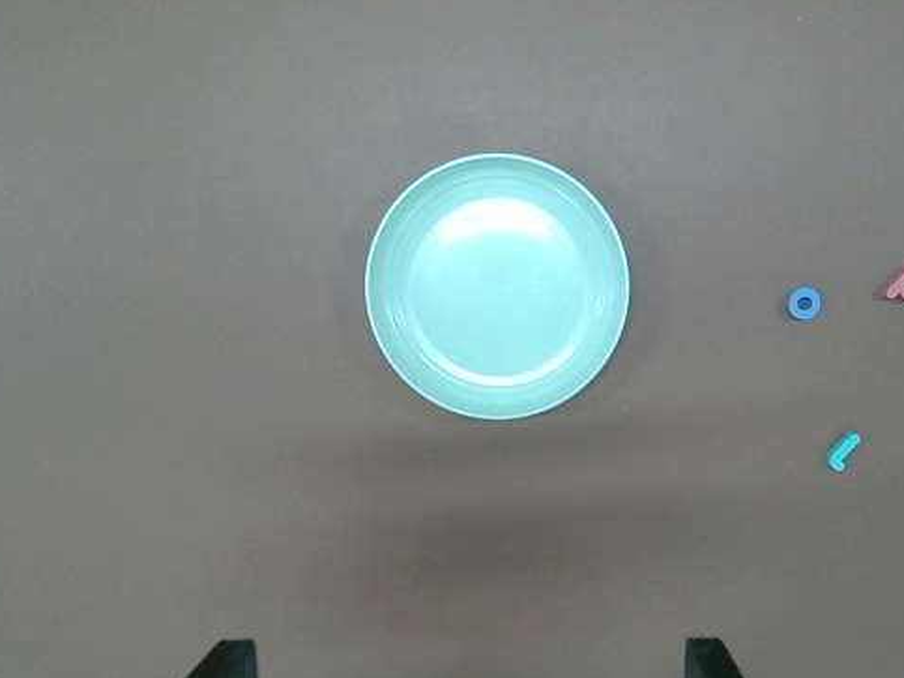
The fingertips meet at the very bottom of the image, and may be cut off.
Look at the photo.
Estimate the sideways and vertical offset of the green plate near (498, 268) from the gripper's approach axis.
0.6 centimetres to the left / 11.2 centimetres up

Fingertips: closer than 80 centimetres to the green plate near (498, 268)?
Yes

